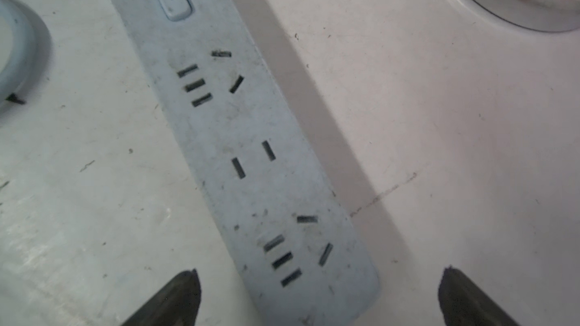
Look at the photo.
Q: Sideways, where's the power strip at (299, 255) compared to the fingertips (mm)? No need to be exact.
A: 7 mm to the left
Q: How deep is the power strip relative to the fingertips, in the gripper's pointing direction (mm)? No need to be exact.
A: 5 mm
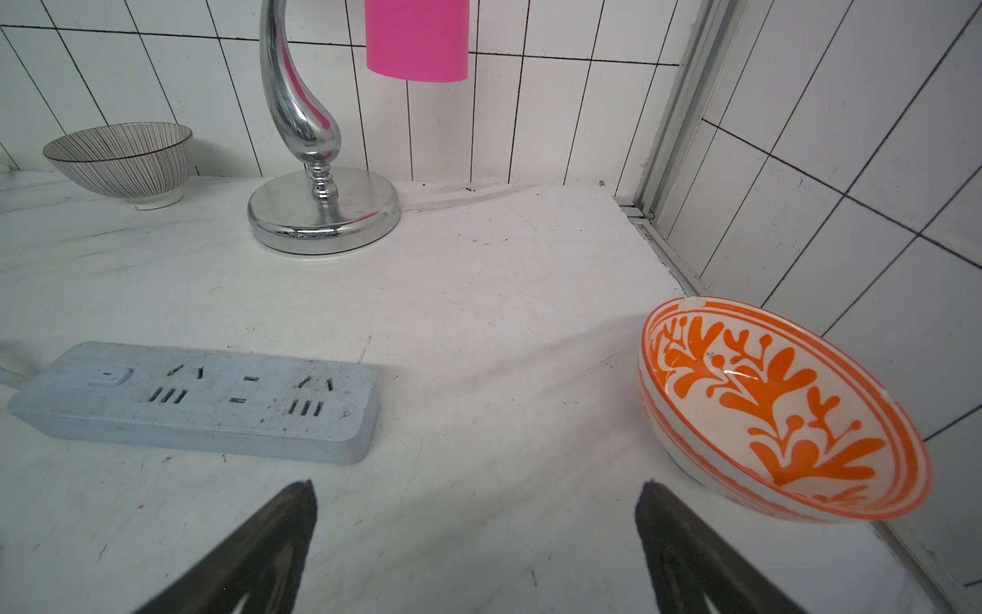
Q: Sideways, where's the power strip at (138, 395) compared to the fingertips (mm)? No need to be exact.
A: 180 mm to the left
Q: How deep is the small ribbed bowl at (124, 160) relative to the fingertips, in the gripper's pointing direction (mm)? No need to be exact.
A: 269 mm
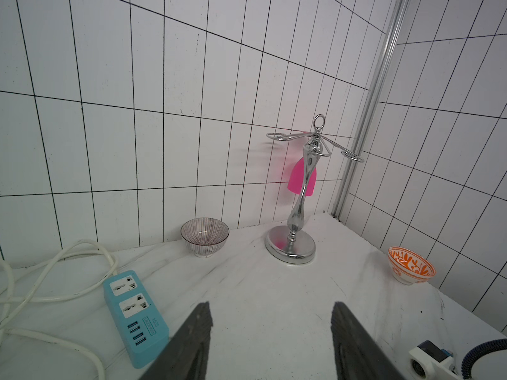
Q: Sideways, where's the power strip at (143, 329) compared to the fingertips (mm)? No need to be exact.
A: 178 mm to the left
Q: How deep is the power strip at (143, 329) relative to the fingertips, in the gripper's pointing direction (mm)? No need to be exact.
A: 127 mm
